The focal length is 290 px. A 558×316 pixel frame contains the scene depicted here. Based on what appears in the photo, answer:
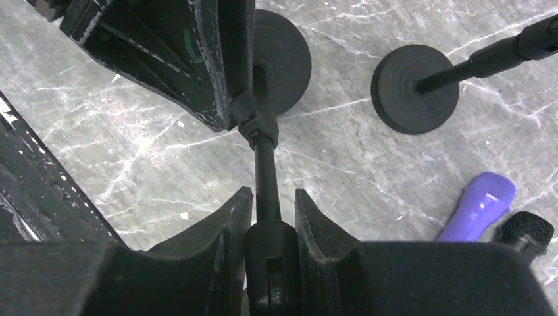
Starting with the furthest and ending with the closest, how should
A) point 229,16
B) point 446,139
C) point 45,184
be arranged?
point 446,139, point 45,184, point 229,16

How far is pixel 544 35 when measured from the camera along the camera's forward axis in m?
0.187

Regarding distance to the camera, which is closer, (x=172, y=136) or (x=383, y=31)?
(x=172, y=136)

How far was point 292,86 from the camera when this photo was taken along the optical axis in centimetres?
29.4

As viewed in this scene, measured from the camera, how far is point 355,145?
35.3 cm

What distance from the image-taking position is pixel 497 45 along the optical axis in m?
0.224

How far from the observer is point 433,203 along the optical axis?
36.5 cm

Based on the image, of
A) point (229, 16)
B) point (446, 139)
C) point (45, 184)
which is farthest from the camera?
point (446, 139)

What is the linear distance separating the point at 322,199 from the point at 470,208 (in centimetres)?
17.6

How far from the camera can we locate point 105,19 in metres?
0.117

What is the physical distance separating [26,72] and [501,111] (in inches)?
22.70

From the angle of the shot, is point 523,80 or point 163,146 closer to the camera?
point 163,146

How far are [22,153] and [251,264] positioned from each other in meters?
0.348

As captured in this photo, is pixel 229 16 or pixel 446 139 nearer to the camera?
pixel 229 16

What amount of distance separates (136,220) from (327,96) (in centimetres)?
26.8

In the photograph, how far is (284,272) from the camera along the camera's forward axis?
105 millimetres

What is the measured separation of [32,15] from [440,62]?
1.548 ft

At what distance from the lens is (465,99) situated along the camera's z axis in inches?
14.44

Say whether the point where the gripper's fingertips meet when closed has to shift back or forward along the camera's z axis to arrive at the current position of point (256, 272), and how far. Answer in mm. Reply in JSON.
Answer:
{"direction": "back", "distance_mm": 43}

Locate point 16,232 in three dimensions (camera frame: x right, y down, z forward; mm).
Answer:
(-294, 84, 311)

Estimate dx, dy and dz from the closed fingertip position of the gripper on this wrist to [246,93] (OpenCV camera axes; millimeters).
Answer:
(-18, -58, 31)

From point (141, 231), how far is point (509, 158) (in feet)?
1.558

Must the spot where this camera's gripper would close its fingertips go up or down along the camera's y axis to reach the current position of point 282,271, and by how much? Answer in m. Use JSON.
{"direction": "down", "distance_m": 0.024}

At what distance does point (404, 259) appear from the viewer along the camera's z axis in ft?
0.106

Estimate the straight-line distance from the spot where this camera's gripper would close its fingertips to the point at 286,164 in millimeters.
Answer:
196

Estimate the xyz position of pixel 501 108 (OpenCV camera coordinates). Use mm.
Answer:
(286, -63, 372)

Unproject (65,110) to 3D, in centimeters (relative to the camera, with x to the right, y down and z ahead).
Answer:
(-24.7, -5.2, 31.9)
